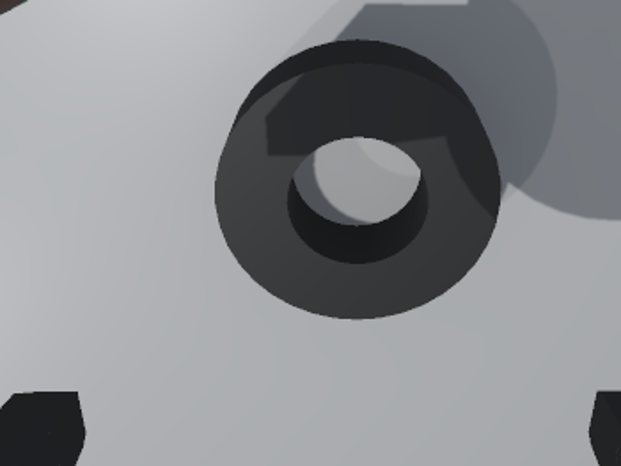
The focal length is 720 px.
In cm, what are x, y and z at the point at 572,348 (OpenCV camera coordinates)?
(7.5, 3.3, 20.3)

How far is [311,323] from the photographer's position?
202 mm

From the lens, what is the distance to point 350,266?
17.0 centimetres

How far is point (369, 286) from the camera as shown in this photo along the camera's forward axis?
0.17m

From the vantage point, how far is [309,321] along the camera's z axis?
0.662 feet

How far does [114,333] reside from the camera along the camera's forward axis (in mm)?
207

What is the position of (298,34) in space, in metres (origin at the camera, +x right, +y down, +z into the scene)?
(-0.002, -0.045, 0.163)

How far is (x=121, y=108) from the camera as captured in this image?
0.17 meters

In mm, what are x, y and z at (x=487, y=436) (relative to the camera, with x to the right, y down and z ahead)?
(55, 63, 221)

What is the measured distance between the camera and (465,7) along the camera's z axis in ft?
0.52

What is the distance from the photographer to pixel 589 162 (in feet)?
0.57

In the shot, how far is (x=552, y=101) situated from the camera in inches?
6.59
